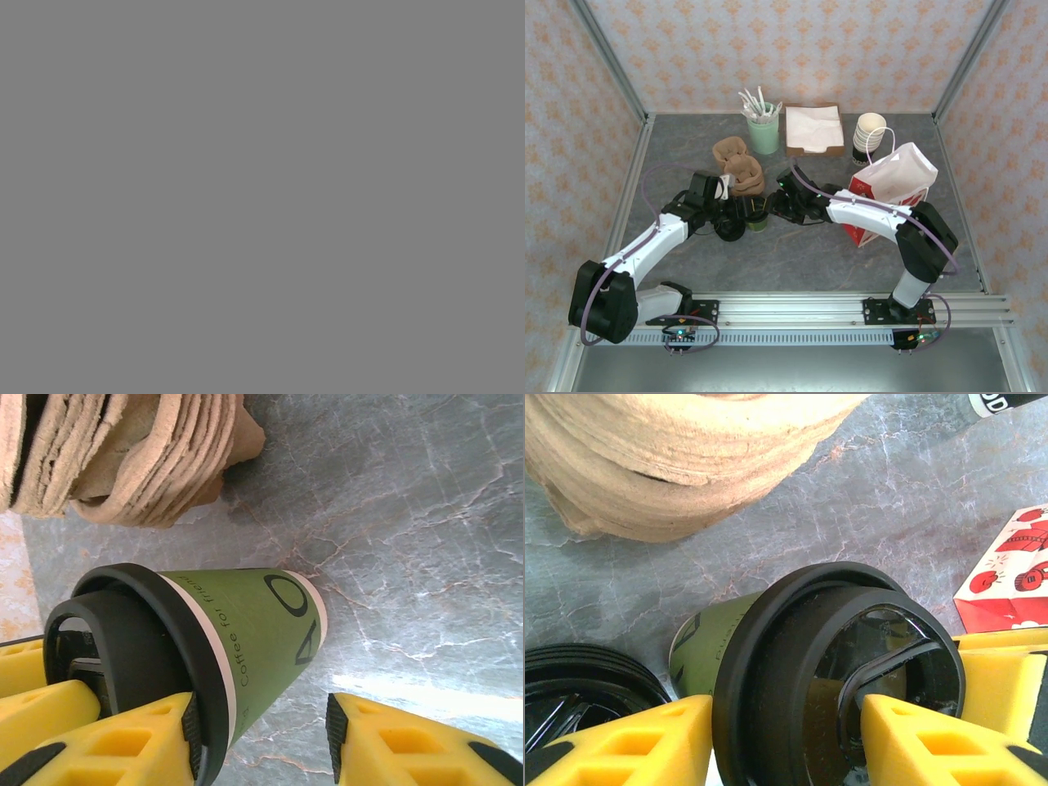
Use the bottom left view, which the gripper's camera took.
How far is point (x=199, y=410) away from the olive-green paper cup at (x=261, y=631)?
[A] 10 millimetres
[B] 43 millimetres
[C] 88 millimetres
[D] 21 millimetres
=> C
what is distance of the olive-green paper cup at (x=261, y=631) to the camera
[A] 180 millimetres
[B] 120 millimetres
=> B
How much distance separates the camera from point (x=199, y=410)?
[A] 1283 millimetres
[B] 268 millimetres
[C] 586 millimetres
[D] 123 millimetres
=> D
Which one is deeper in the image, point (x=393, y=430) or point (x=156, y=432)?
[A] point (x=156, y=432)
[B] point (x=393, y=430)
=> B
